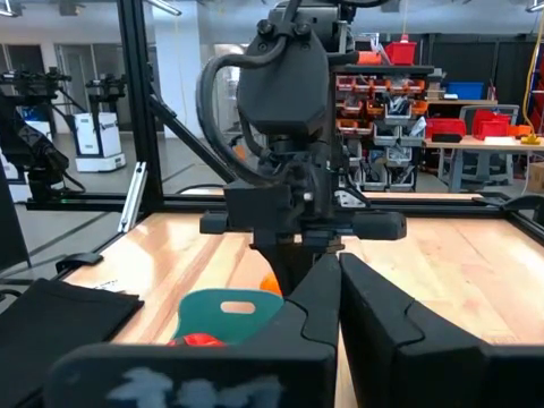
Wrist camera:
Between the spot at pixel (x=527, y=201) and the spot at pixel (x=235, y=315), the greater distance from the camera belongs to the spot at pixel (x=527, y=201).
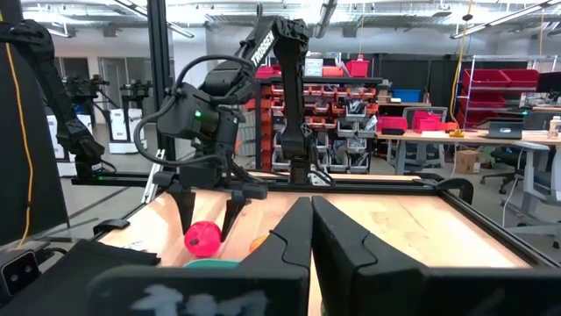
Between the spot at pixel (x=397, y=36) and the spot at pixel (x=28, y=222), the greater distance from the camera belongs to the spot at pixel (x=397, y=36).
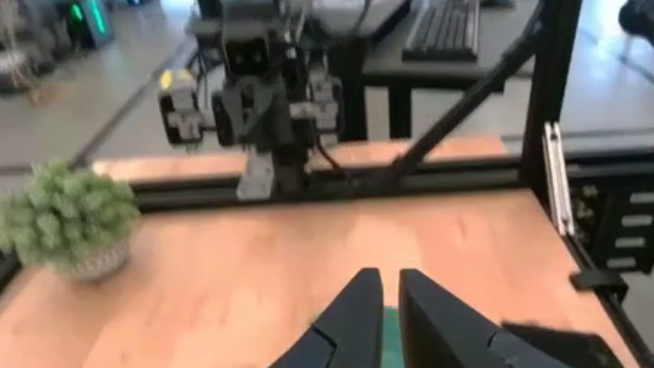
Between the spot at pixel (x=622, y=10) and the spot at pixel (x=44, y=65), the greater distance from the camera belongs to the spot at pixel (x=44, y=65).
